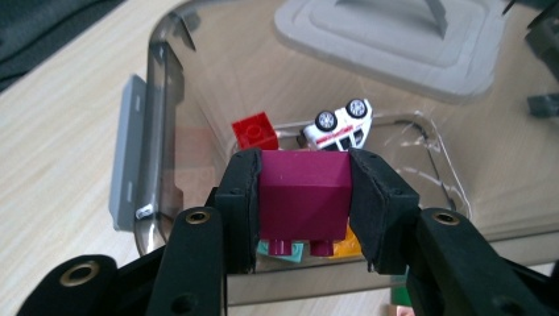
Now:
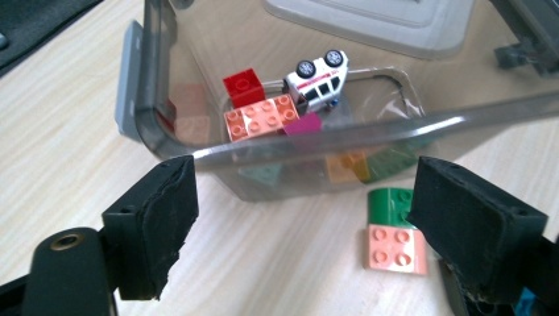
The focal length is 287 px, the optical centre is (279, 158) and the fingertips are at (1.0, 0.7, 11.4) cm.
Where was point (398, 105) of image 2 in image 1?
[423, 156]
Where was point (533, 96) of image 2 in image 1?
out of view
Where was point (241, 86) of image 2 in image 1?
[253, 133]
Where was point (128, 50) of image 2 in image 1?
[127, 112]
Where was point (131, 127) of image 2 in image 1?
[126, 222]
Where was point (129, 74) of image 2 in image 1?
[128, 145]
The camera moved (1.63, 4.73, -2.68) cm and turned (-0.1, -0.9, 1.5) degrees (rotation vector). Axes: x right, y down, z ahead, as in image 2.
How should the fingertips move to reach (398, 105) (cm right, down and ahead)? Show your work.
Same point in image 1: (423, 156)
Lens distortion: small
Without the rotation = (423, 156) rotated by (0.1, 0.9, -1.5) degrees = (429, 152)
Disparity in y = 152 − 105 = 47 px
Pixels from centre = 152 − 158 = -6 px
Depth = (focal length × move down − pixels from centre × move ahead) ÷ disparity = (287 × 4.73 − (-6) × (-2.68)) ÷ 47 = (1357.51 − 16.08) ÷ 47 = 1341.43 ÷ 47 = 28.5 cm
Right of the camera = (x − centre x) × depth ÷ focal length = (398 − 279) × 28.5 ÷ 287 = 11.8 cm
Down from the camera = (y − centre y) × depth ÷ focal length = (105 − 158) × 28.5 ÷ 287 = -5.3 cm
From the fingertips = (right, down, depth) − fingertips = (11.8, -5.3, 28.5) − (1.0, 0.7, 11.4) = (10.8, -6.0, 17.1) cm
Between the fingers? no
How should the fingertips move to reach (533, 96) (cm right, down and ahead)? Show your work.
Same point in image 1: out of view, so can't triangulate
Depth ≈ 13.2 cm
Right of the camera = (x − centre x) × depth ÷ focal length = (533 − 279) × 13.2 ÷ 287 = 11.7 cm
Down from the camera = (y − centre y) × depth ÷ focal length = (96 − 158) × 13.2 ÷ 287 = -2.9 cm
From the fingertips = (right, down, depth) − fingertips = (11.7, -2.9, 13.2) − (1.0, 0.7, 11.4) = (10.7, -3.6, 1.8) cm
Between the fingers? no
